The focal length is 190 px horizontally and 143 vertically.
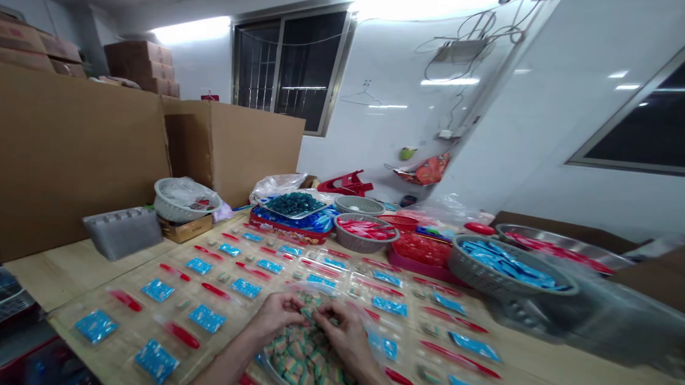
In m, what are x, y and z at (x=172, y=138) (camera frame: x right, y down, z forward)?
(-0.702, -0.315, 0.627)

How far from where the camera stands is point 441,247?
2.810 ft

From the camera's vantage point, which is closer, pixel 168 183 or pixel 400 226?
pixel 168 183

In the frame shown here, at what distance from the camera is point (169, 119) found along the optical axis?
598 millimetres

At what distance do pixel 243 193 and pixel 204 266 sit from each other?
506 millimetres

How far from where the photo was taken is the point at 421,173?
204.3 centimetres

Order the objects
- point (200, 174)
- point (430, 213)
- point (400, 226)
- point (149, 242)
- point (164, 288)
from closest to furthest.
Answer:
point (164, 288) < point (149, 242) < point (200, 174) < point (400, 226) < point (430, 213)

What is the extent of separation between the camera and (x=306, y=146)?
2196 mm

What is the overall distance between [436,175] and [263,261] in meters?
1.86

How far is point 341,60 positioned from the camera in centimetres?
177.6

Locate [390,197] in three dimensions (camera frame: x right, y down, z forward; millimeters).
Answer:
(492, 82, 2453)

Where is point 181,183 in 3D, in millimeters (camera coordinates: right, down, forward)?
(-495, -42, 472)

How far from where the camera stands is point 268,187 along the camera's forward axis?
33.47 inches

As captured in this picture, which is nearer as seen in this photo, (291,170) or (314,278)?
(314,278)

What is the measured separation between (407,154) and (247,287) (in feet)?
6.79

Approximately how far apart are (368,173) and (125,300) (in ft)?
7.41

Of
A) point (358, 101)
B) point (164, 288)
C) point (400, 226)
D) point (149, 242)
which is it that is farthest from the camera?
point (358, 101)

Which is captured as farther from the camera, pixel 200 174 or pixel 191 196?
pixel 200 174

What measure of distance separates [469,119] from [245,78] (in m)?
2.29

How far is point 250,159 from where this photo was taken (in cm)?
81.2

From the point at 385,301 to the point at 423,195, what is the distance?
6.640ft

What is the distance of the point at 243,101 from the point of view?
2.11 m

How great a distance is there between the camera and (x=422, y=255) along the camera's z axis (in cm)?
76.7
